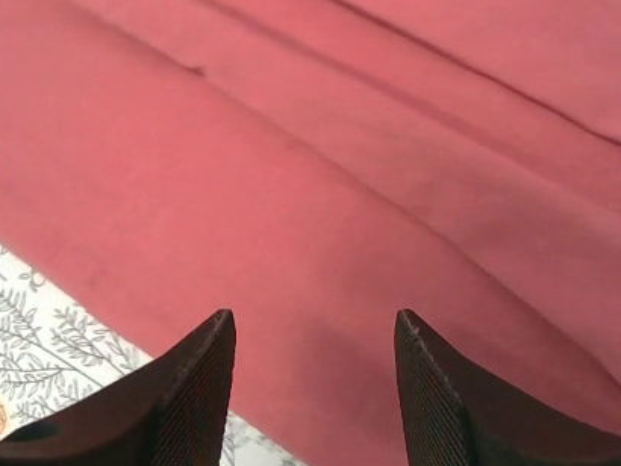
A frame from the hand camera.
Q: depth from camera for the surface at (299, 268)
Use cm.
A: 20.8 cm from the camera.
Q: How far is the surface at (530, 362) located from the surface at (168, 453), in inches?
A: approx 5.1 in
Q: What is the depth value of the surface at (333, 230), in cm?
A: Looks like 20.5 cm.
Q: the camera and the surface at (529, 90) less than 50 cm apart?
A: Yes
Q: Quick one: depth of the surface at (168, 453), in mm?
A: Roughly 84 mm from the viewpoint.
